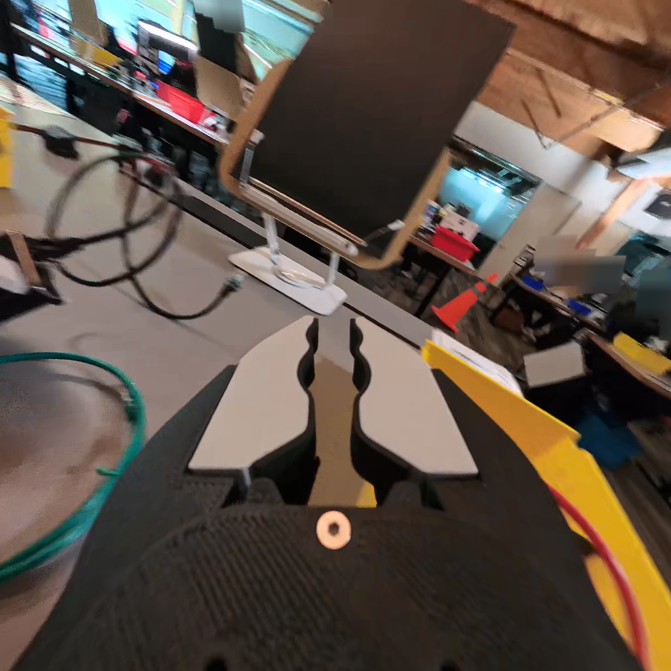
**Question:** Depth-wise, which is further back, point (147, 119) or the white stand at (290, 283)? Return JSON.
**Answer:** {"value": "point (147, 119)"}

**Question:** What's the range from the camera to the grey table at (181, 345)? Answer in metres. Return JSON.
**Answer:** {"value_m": 0.326}

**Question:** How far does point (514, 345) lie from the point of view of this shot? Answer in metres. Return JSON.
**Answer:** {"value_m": 3.702}

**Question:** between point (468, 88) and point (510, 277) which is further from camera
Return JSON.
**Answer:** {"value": "point (510, 277)"}

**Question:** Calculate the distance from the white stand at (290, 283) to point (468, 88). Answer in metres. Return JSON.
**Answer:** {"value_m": 0.431}

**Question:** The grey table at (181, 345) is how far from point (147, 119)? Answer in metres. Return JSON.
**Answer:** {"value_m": 2.499}

